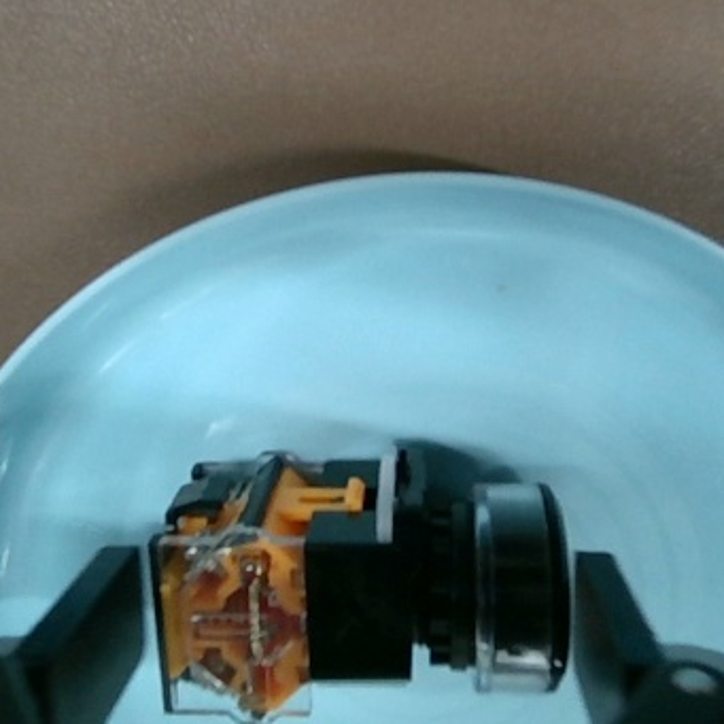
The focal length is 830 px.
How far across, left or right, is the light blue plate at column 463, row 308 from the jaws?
right by 2.0 cm
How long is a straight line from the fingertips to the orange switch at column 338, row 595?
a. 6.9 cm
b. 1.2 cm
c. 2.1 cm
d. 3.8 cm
d. 3.8 cm
